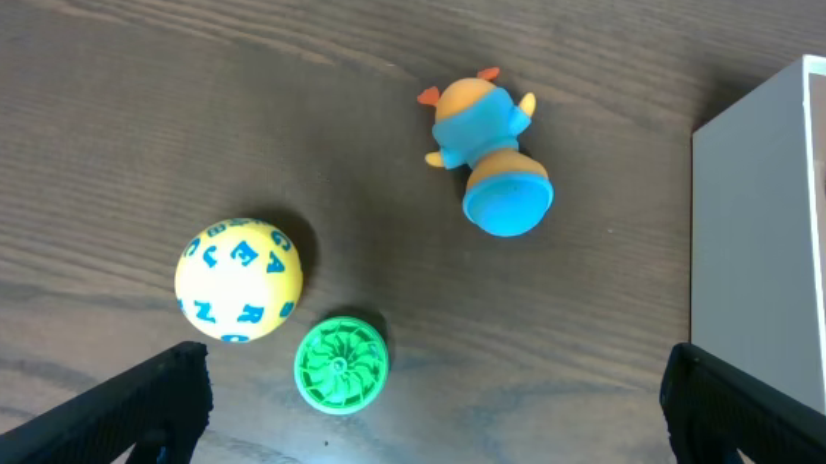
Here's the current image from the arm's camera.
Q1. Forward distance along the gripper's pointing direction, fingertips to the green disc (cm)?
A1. 12.2 cm

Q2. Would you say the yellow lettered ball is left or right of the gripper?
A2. left

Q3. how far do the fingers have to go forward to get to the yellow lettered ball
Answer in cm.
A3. 12.5 cm

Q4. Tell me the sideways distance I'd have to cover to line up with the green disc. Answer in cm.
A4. left 4.8 cm

